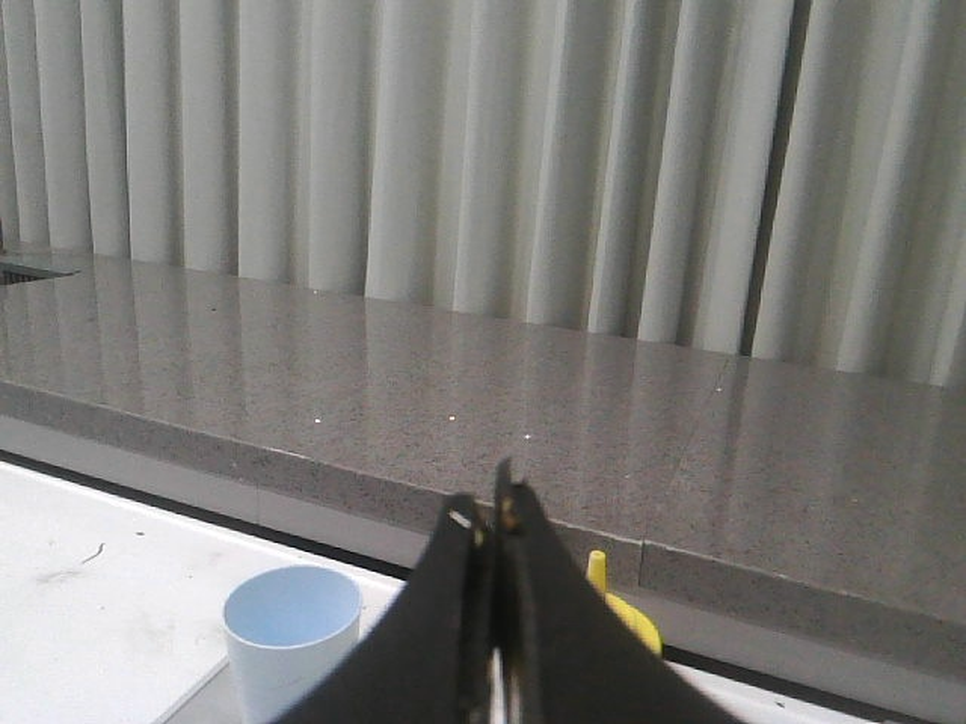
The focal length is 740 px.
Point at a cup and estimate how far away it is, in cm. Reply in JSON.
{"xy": [290, 617], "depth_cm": 43.7}
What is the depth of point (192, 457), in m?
0.721
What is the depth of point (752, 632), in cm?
54.0
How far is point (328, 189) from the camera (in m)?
1.336
